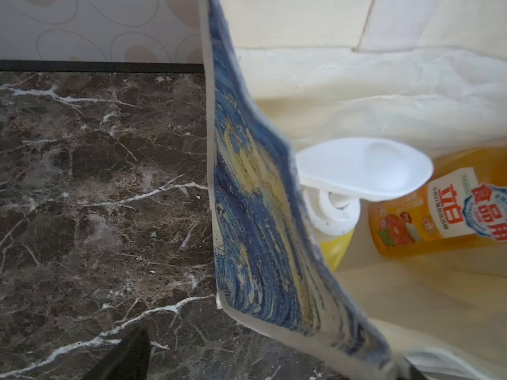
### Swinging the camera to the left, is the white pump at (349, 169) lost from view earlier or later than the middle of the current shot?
earlier

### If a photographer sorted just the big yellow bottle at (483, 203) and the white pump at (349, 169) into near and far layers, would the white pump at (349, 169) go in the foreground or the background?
the foreground

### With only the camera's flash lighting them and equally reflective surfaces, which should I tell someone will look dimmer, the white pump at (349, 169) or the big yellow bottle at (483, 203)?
the big yellow bottle

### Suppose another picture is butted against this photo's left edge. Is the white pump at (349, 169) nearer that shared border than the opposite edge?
no

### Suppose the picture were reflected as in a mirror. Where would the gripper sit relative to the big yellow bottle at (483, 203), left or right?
right

